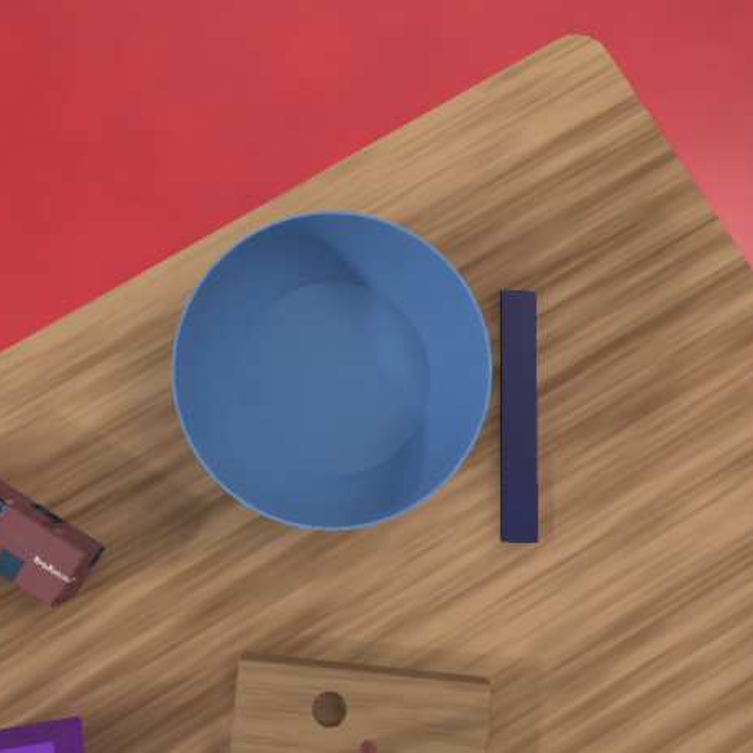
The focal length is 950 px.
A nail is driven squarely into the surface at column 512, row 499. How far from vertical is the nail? 0°
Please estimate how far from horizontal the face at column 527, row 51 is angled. 4°
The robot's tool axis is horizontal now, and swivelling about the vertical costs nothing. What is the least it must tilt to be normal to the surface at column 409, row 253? 12°
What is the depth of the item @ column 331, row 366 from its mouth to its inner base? 4.5 cm
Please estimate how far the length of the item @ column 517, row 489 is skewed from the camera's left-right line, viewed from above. 89°
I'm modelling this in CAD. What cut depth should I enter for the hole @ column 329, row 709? 0.7 cm
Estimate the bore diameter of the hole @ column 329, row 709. 1.3 cm
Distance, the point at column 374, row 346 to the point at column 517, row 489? 7.9 cm
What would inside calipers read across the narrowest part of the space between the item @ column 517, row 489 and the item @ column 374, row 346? 2.5 cm
